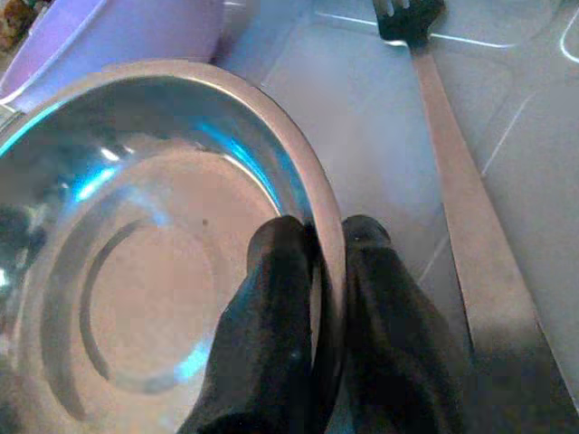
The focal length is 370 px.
When you look at this photo, can you tell me which of the two, the spot at (356, 127) or the spot at (368, 305), is positioned farther away from the camera that took it?
A: the spot at (368, 305)
B: the spot at (356, 127)
-> B
how far between the spot at (210, 162) and the fork seen at (444, 136)
A: 0.038 m
B: 0.082 m
-> B
Compare the depth of the steel plate seen at (137, 226) and the fork seen at (444, 136). Which is farther?
A: the fork
B: the steel plate
-> B
What depth does the camera see the spot at (377, 99) at?
A: 0.143 m
B: 0.306 m
-> A
Tell me the distance from the viewpoint to the spot at (372, 145).
A: 0.135 m
B: 0.044 m
C: 0.077 m
D: 0.237 m
-> A
Checking: how far is the spot at (210, 162) from my camera right now?
A: 0.263 m
B: 0.138 m
C: 0.502 m
-> B
Compute the depth of the spot at (535, 279) in camera coordinates.
A: 0.088 m
B: 0.051 m
C: 0.029 m
D: 0.017 m
-> A
